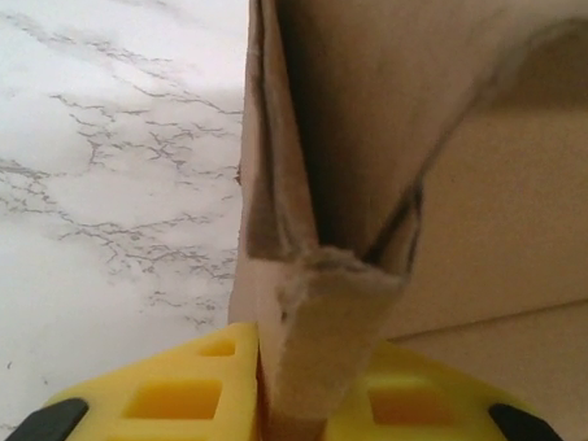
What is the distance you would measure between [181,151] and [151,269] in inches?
2.61

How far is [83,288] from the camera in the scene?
0.198 metres

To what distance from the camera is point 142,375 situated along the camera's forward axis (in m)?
0.071

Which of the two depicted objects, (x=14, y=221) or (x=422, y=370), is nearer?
(x=422, y=370)

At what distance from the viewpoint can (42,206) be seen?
0.711ft

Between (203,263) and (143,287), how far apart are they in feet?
0.084

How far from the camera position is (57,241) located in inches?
8.21

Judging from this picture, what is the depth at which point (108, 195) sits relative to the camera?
226mm

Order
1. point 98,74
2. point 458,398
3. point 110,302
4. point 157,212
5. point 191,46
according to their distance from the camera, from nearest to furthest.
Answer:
point 458,398 < point 110,302 < point 157,212 < point 98,74 < point 191,46

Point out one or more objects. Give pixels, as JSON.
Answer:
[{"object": "paper box", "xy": [391, 51]}]

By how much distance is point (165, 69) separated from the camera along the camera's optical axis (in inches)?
11.03

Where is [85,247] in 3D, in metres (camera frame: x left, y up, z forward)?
(0.086, -0.011, 0.209)

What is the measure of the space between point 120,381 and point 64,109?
0.218 meters

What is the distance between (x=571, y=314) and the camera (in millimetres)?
212

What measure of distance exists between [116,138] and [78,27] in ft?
0.311

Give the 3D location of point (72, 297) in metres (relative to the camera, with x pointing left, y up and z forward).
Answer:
(0.086, -0.030, 0.196)

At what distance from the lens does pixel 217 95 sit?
0.274 metres

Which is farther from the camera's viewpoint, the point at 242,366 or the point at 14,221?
the point at 14,221
